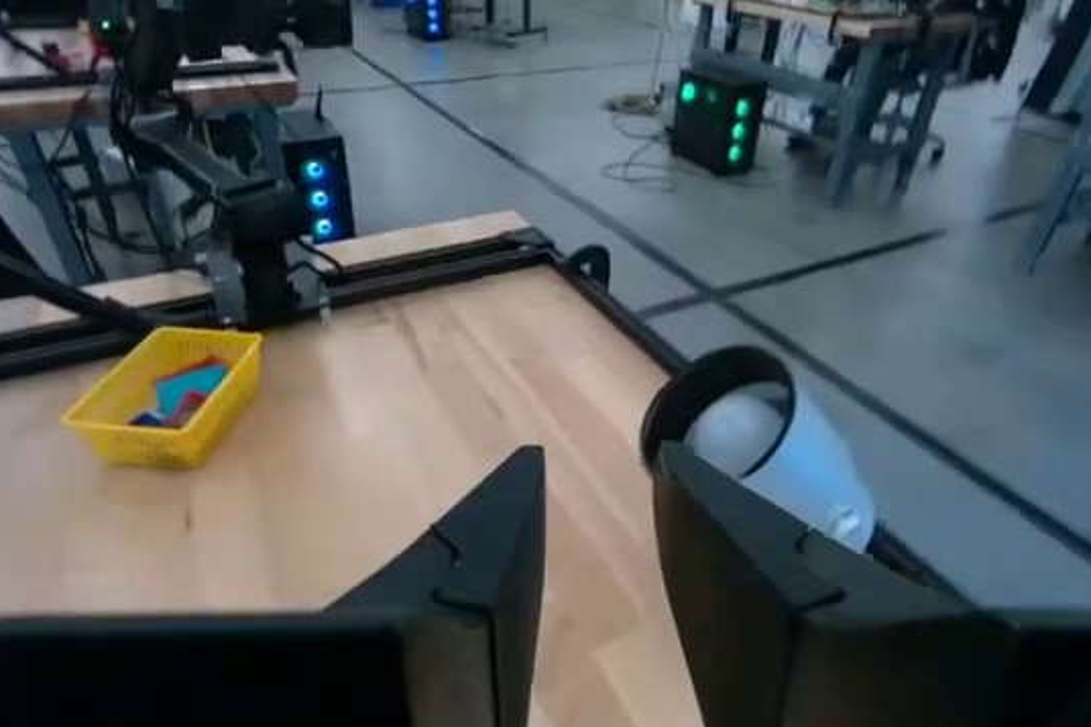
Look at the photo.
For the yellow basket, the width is 16.2 cm.
